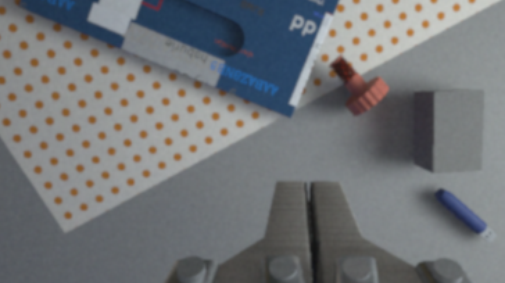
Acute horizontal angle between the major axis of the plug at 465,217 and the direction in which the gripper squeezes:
40°
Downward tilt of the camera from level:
82°
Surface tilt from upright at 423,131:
0°
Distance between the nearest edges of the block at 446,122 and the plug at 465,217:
1.7 centimetres
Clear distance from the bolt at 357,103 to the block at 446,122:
2.5 centimetres
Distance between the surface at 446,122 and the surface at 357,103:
5.8 centimetres
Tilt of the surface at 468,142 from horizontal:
0°
